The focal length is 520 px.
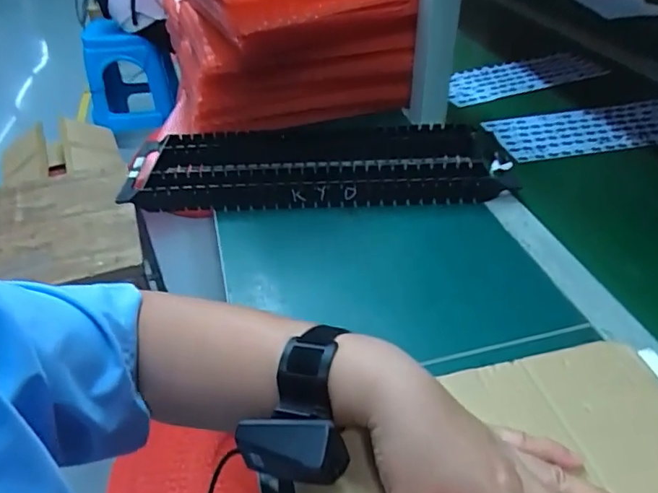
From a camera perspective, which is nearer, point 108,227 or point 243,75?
point 243,75

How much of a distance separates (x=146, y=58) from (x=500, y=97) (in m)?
1.680

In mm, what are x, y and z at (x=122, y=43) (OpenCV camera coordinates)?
(-825, -811, 2050)

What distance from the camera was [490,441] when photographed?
316 mm

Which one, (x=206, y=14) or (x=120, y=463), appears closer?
(x=206, y=14)

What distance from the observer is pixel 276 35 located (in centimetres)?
59.8

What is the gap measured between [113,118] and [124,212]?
1.415 m

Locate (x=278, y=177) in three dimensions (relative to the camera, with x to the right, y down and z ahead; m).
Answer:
(-0.059, -0.080, 0.604)

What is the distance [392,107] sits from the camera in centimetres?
78.1

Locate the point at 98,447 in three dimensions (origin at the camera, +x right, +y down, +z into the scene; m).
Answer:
(-0.153, 0.134, 0.345)

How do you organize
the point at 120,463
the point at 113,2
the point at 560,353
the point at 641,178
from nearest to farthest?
the point at 560,353 → the point at 641,178 → the point at 120,463 → the point at 113,2

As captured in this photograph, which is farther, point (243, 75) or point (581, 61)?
point (581, 61)

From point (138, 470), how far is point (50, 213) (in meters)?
0.573

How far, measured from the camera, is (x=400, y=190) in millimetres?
590

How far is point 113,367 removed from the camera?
339mm

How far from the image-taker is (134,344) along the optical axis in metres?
0.362

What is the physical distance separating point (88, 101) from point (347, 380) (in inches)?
102.54

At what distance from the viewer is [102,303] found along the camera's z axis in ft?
1.162

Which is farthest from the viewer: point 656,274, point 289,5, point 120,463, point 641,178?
point 120,463

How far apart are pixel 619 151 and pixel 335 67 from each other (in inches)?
15.98

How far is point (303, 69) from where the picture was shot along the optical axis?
2.260 ft

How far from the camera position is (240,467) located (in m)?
0.874

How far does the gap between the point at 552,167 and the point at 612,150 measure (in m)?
0.086
